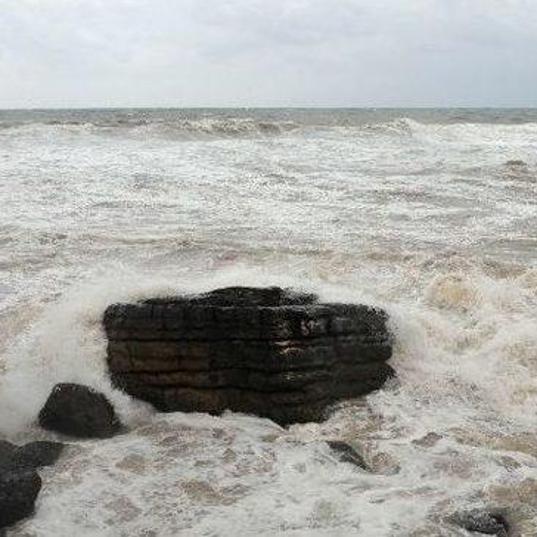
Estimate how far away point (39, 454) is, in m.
4.340
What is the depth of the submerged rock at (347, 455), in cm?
447.7
